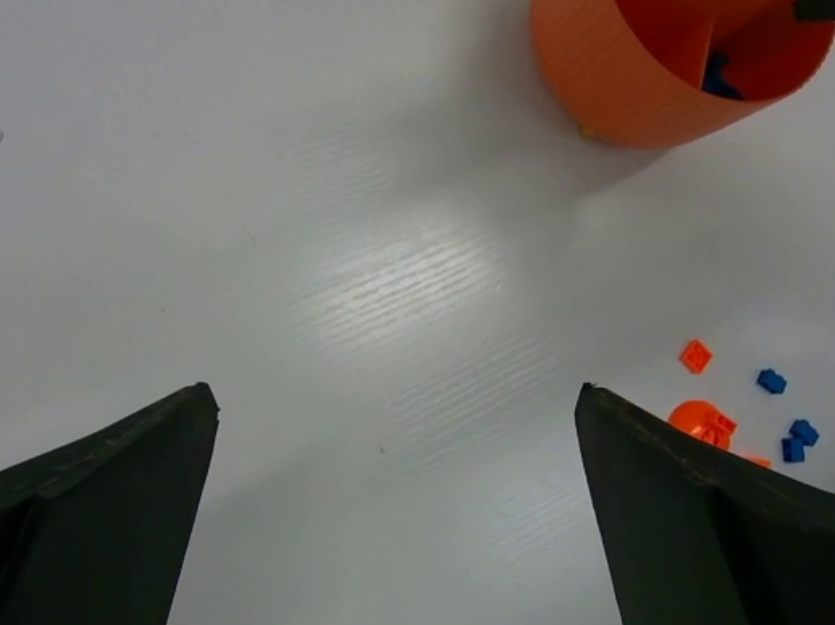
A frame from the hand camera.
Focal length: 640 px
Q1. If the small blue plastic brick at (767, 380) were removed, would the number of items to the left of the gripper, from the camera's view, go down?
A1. no

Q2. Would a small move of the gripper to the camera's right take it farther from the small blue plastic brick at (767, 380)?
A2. no

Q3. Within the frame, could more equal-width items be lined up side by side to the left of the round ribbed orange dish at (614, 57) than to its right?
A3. yes

